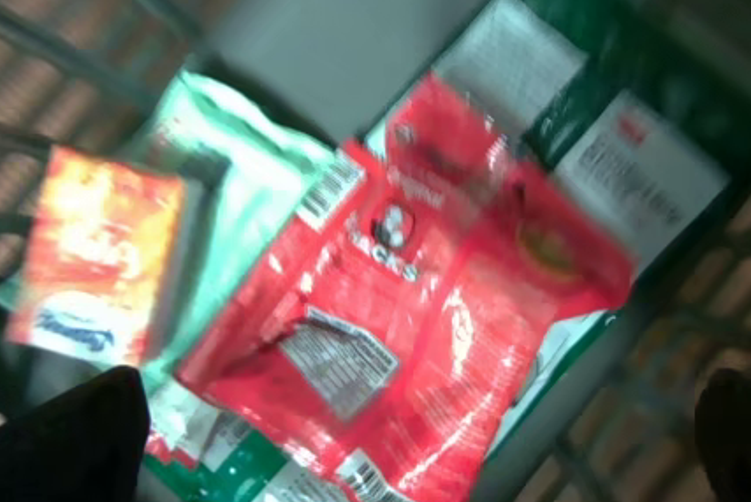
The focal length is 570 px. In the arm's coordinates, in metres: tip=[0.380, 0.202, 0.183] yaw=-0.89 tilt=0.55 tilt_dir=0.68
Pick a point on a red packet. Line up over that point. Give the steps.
Red packet: at (414, 286)
Spot straight below the gripper: (413, 315)
Gap right in the image ≈ 0.001 m
Gap up in the image ≈ 0.012 m
Image right, in the arm's axes = (cos(yaw), sin(yaw)) = (cos(-0.89), sin(-0.89)) = (0.629, -0.777)
Image up, in the arm's axes = (-sin(yaw), cos(yaw)) = (0.777, 0.629)
Move = gap right * image right + gap up * image up = 0.001 * (0.629, -0.777) + 0.012 * (0.777, 0.629) = (0.010, 0.007) m
Goal = tip + move = (0.380, 0.202) + (0.010, 0.007) = (0.390, 0.209) m
Distance to move = sqrt(0.010^2 + 0.007^2) = 0.012 m
Lined up before the move (within 0.02 m)? 0.012 < 0.02, so yes
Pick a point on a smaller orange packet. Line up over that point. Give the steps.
Smaller orange packet: at (97, 249)
Spot straight below the gripper: (413, 315)
Gap right in the image ≈ -0.117 m
Gap up in the image ≈ 0.025 m
Image right, in the arm's axes = (cos(yaw), sin(yaw)) = (cos(-0.89), sin(-0.89)) = (0.629, -0.777)
Image up, in the arm's axes = (-sin(yaw), cos(yaw)) = (0.777, 0.629)
Move = gap right * image right + gap up * image up = -0.117 * (0.629, -0.777) + 0.025 * (0.777, 0.629) = (-0.054, 0.107) m
Goal = tip + move = (0.380, 0.202) + (-0.054, 0.107) = (0.326, 0.309) m
Distance to move = sqrt((-0.054)^2 + 0.107^2) = 0.120 m
Lined up before the move (within 0.02 m)? 0.120 >= 0.02, so no
